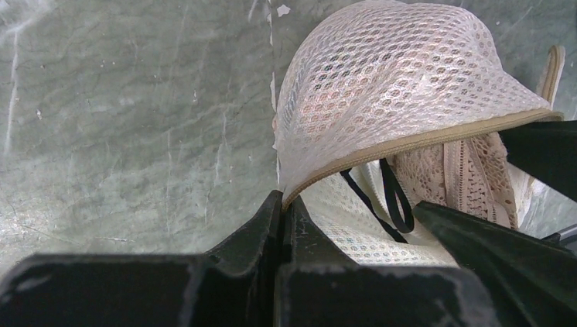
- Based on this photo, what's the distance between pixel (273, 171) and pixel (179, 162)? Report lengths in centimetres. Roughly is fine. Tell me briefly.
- Around 6 cm, point to point.
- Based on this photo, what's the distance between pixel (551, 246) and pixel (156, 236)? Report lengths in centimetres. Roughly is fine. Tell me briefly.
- Around 20 cm, point to point.
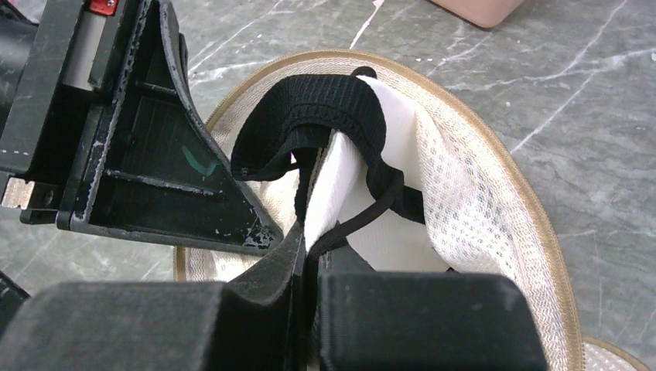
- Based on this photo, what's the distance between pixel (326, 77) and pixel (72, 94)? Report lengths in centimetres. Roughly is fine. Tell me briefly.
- Around 9 cm, point to point.
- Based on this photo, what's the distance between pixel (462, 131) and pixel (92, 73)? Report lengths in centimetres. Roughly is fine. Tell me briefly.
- Around 14 cm, point to point.
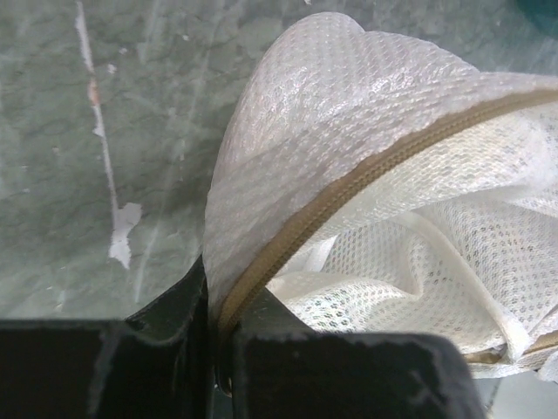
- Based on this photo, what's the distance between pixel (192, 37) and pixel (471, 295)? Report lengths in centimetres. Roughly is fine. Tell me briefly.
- Around 17 cm, point to point.
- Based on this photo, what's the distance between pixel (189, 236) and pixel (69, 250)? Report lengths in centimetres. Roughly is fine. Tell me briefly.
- Around 6 cm, point to point.
